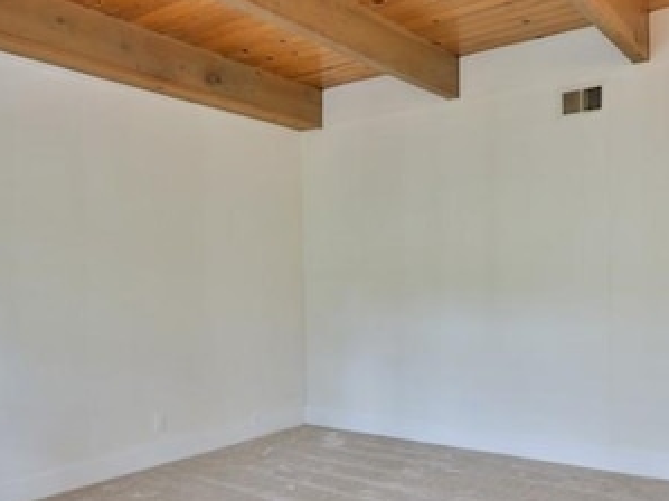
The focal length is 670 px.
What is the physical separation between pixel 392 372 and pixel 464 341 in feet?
2.18

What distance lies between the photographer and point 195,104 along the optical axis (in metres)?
4.78

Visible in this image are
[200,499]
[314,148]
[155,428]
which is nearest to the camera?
[200,499]

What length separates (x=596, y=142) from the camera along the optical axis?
4226mm

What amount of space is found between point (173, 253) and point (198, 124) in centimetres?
96

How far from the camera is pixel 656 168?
158 inches

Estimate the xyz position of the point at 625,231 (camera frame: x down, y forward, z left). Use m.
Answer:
(-0.11, 4.10, -1.78)

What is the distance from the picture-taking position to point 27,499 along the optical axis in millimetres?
3641

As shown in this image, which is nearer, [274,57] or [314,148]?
[274,57]

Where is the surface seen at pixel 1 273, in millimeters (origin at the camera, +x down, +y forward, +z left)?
(136, 3656, 1833)

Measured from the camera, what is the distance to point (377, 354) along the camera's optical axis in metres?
5.18

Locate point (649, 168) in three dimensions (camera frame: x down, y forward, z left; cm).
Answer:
(-48, 403, -189)

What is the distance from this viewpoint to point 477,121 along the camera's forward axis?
4725 millimetres

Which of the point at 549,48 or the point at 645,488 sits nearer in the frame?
the point at 645,488

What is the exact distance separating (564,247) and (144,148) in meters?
2.82

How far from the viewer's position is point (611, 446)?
4.08 m

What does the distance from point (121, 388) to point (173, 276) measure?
32.6 inches

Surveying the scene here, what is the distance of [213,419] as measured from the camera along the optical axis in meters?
4.75

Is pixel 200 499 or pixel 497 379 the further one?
pixel 497 379

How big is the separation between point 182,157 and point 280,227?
1095 millimetres

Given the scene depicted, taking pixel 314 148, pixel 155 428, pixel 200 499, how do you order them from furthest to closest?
pixel 314 148 > pixel 155 428 > pixel 200 499

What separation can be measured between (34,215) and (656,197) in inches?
143

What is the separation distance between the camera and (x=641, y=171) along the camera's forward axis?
4.06m
